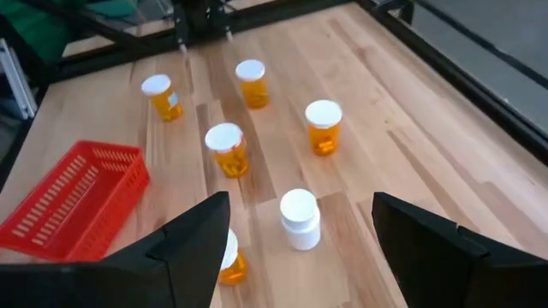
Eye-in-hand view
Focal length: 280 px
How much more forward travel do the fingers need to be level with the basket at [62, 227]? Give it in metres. approximately 0.210 metres
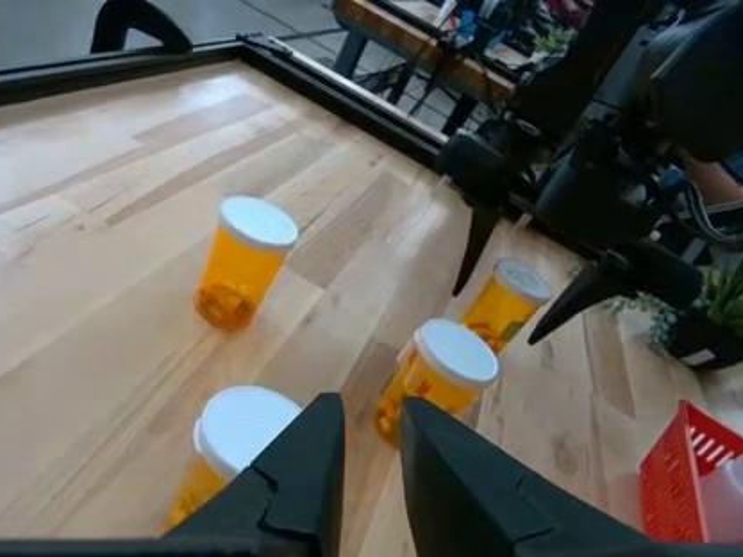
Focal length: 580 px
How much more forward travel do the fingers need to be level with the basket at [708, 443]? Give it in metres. approximately 0.245 metres
